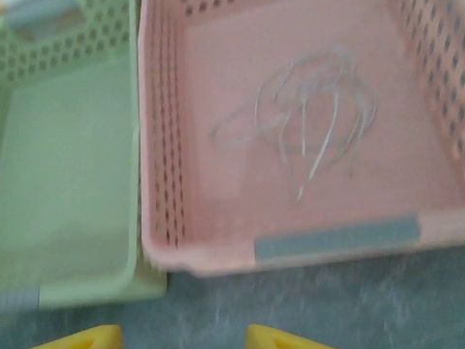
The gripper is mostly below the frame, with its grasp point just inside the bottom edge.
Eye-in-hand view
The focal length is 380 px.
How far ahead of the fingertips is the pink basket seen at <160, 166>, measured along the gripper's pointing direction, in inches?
I'd say 7.0 inches.

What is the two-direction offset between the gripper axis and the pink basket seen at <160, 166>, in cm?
It's 1.6 centimetres left and 2.0 centimetres down in the gripper's frame.

